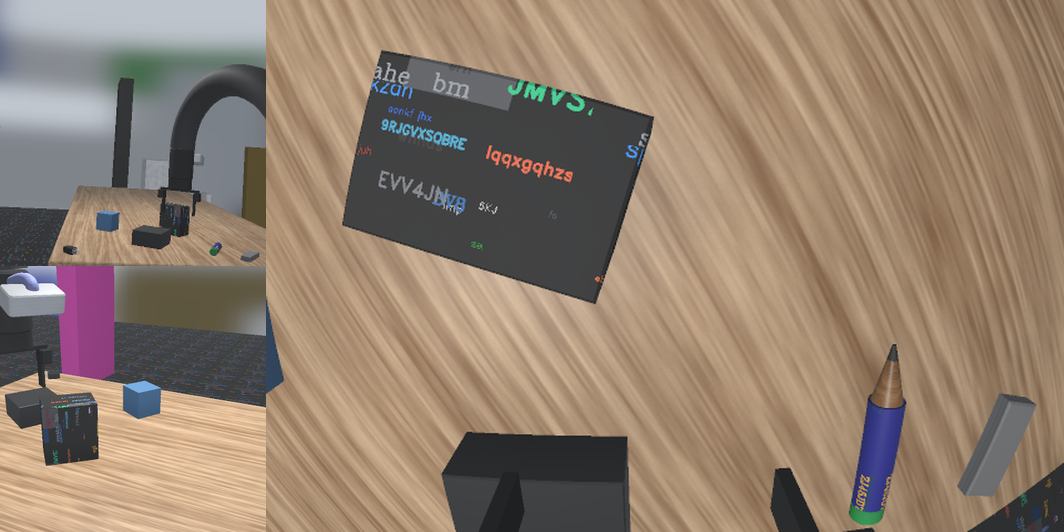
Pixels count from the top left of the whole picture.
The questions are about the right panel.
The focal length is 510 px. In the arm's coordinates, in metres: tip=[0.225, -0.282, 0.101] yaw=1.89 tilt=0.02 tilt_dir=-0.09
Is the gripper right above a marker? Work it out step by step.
Marker: at (879, 444)
Where the gripper would land: (647, 390)
Error right in the picture ≈ 0.101 m
Error up in the picture ≈ -0.023 m
Picture right, in the arm's axes = (cos(yaw), sin(yaw)) = (cos(1.89), sin(1.89)) = (-0.314, 0.949)
Picture up, in the arm's axes = (-sin(yaw), cos(yaw)) = (-0.949, -0.314)
Move = error right · picture right + error up · picture up = 0.101 · (-0.314, 0.949) + (-0.023) · (-0.949, -0.314) = (-0.010, 0.103) m
New position = tip + move = (0.225, -0.282) + (-0.010, 0.103) = (0.215, -0.179) m
Length of the move = √((-0.010)² + 0.103²) = 0.103 m
Lined up (within 0.02 m)? 0.103 ≥ 0.02, so no
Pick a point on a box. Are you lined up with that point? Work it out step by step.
Box: at (557, 507)
Where the gripper would land: (647, 390)
Error right in the picture ≈ -0.036 m
Error up in the picture ≈ -0.035 m
Picture right, in the arm's axes = (cos(yaw), sin(yaw)) = (cos(1.89), sin(1.89)) = (-0.314, 0.949)
Picture up, in the arm's axes = (-sin(yaw), cos(yaw)) = (-0.949, -0.314)
Move = error right · picture right + error up · picture up = -0.036 · (-0.314, 0.949) + (-0.035) · (-0.949, -0.314) = (0.045, -0.023) m
New position = tip + move = (0.225, -0.282) + (0.045, -0.023) = (0.270, -0.305) m
Length of the move = √(0.045² + (-0.023)²) = 0.051 m
Lined up (within 0.02 m)? 0.051 ≥ 0.02, so no
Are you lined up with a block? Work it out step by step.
Block: at (996, 444)
Where the gripper would land: (647, 390)
Error right in the picture ≈ 0.176 m
Error up in the picture ≈ -0.036 m
Picture right, in the arm's axes = (cos(yaw), sin(yaw)) = (cos(1.89), sin(1.89)) = (-0.314, 0.949)
Picture up, in the arm's axes = (-sin(yaw), cos(yaw)) = (-0.949, -0.314)
Move = error right · picture right + error up · picture up = 0.176 · (-0.314, 0.949) + (-0.036) · (-0.949, -0.314) = (-0.021, 0.178) m
New position = tip + move = (0.225, -0.282) + (-0.021, 0.178) = (0.204, -0.104) m
Length of the move = √((-0.021)² + 0.178²) = 0.179 m
Lined up (within 0.02 m)? 0.179 ≥ 0.02, so no
